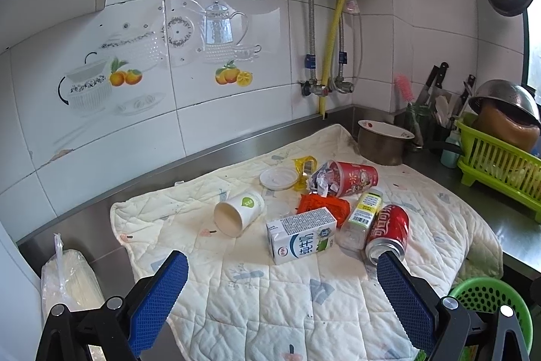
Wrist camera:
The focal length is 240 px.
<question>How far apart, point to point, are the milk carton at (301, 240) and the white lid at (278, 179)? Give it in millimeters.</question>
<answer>The distance is about 250 mm.</answer>
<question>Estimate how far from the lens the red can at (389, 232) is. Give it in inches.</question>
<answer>Maybe 13 in.</answer>
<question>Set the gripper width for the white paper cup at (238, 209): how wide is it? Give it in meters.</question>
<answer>Maybe 0.06 m.</answer>
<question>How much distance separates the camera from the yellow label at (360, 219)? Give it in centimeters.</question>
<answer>38 cm.</answer>
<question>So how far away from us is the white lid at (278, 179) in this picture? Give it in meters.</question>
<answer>It's 0.59 m away.</answer>
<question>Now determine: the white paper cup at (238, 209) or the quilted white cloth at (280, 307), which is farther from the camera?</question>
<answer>Farther: the white paper cup</answer>
